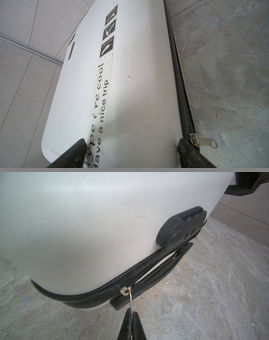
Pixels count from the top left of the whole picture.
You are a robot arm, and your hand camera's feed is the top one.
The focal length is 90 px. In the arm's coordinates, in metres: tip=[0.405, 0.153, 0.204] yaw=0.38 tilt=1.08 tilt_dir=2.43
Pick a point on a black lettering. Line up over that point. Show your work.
Black lettering: at (105, 93)
Going straight down, the gripper lands at: (128, 144)
Gap right in the image ≈ -0.007 m
Gap up in the image ≈ 0.046 m
Image right, in the arm's axes = (cos(yaw), sin(yaw)) = (cos(0.38), sin(0.38)) = (0.929, 0.371)
Image up, in the arm's axes = (-sin(yaw), cos(yaw)) = (-0.371, 0.929)
Move = gap right × image right + gap up × image up = -0.007 × (0.929, 0.371) + 0.046 × (-0.371, 0.929) = (-0.024, 0.040) m
New position = tip + move = (0.405, 0.153) + (-0.024, 0.040) = (0.381, 0.193) m
Distance to move = √((-0.024)² + 0.040²) = 0.047 m
Lined up already (within 0.02 m)? 0.047 ≥ 0.02, so no
